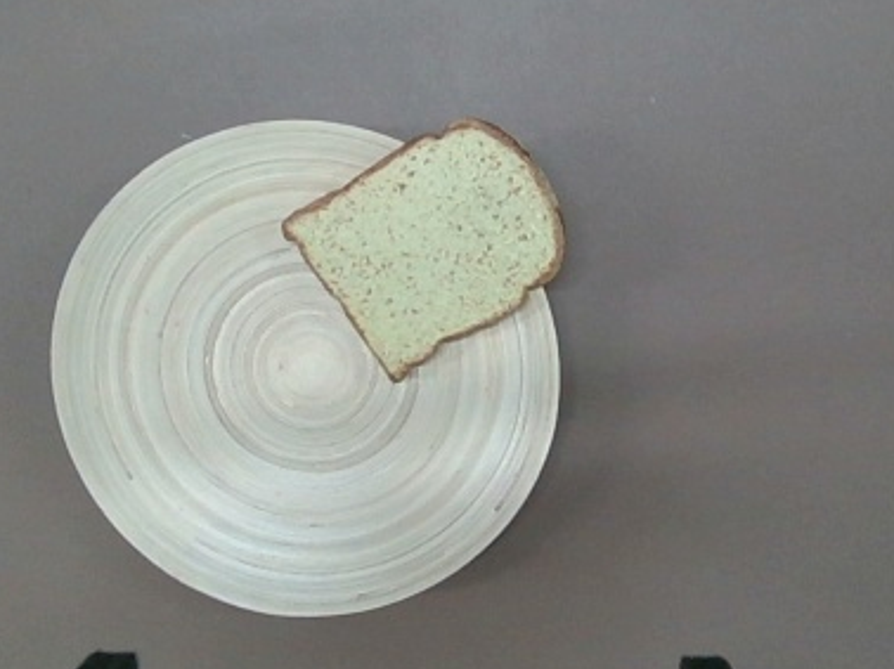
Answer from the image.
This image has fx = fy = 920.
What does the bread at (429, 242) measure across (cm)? 14.2
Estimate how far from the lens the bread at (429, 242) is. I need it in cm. 51.2
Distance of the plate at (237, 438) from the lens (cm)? 57.4
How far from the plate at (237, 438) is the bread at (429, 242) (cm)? 18.1
